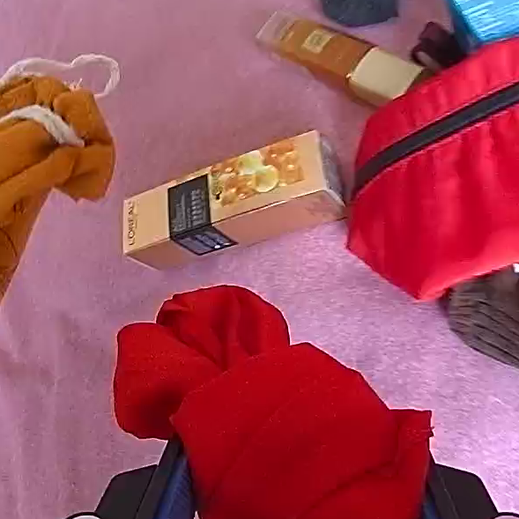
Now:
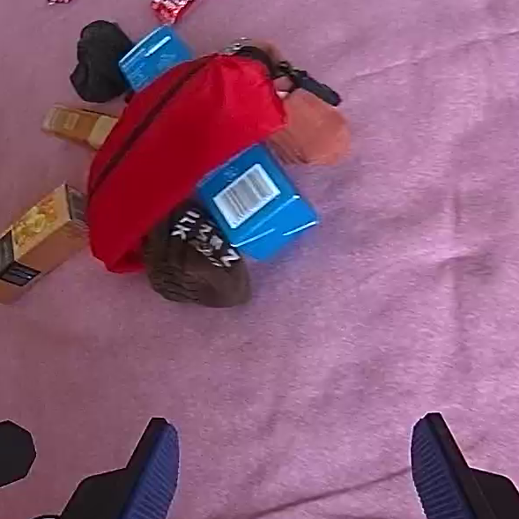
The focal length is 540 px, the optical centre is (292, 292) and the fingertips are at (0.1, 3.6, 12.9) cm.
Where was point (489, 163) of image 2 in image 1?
out of view
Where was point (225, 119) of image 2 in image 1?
out of view
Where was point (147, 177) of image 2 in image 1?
[514, 180]
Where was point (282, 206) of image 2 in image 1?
out of view
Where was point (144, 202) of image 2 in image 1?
[504, 215]
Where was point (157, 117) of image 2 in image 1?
out of view
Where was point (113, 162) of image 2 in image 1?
[432, 132]
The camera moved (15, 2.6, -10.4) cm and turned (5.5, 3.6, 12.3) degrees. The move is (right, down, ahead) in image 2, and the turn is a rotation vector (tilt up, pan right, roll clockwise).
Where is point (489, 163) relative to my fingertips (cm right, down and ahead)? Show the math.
Match in image 1: out of view, so can't triangulate
Depth by eye ≈ 28.3 cm
Right of the camera ≈ 11.1 cm
Down from the camera ≈ -7.2 cm
Offset = (right, down, depth) - fingertips = (11.1, -7.2, 28.3) - (0.1, 3.6, 12.9) = (11.0, -10.8, 15.4) cm
Between the fingers? no
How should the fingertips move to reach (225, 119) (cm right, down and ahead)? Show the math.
Match in image 1: out of view, so can't triangulate
Depth by eye ≈ 26.6 cm
Right of the camera ≈ -3.4 cm
Down from the camera ≈ -8.9 cm
Offset = (right, down, depth) - fingertips = (-3.4, -8.9, 26.6) - (0.1, 3.6, 12.9) = (-3.5, -12.5, 13.7) cm
Between the fingers? no
